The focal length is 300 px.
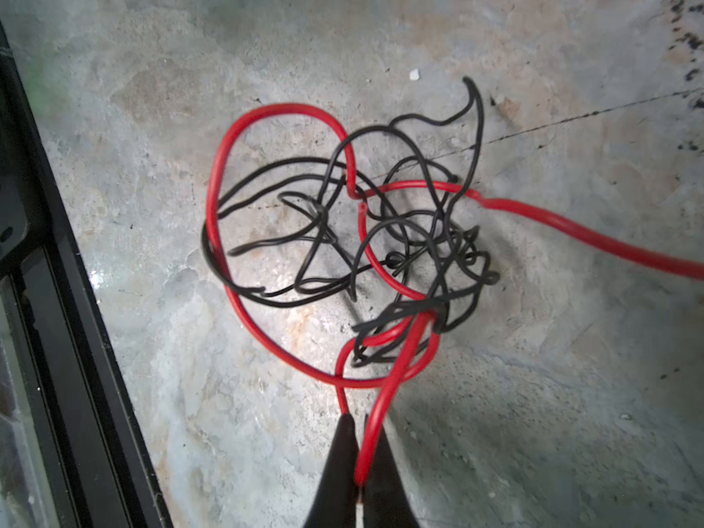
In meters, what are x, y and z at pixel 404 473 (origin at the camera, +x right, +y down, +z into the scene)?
(0.020, 0.076, 0.115)

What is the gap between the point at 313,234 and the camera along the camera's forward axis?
0.14 meters

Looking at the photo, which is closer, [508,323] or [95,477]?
[508,323]

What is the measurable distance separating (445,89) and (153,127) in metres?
0.16

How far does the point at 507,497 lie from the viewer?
0.11 meters

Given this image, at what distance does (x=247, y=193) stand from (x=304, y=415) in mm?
100

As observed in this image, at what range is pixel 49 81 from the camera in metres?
0.20

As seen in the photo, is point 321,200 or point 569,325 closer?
point 569,325

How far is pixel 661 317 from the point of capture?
0.10 metres

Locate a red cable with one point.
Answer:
(381, 412)

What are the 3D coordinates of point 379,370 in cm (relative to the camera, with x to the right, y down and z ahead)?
(1.2, 4.1, 12.2)

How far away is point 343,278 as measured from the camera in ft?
0.42

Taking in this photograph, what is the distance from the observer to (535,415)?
0.11m

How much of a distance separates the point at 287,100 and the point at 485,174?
3.96 inches

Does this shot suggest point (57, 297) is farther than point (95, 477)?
Yes

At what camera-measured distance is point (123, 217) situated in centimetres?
16.7

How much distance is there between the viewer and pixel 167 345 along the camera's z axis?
0.15 m

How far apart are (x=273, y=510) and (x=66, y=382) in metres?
0.13
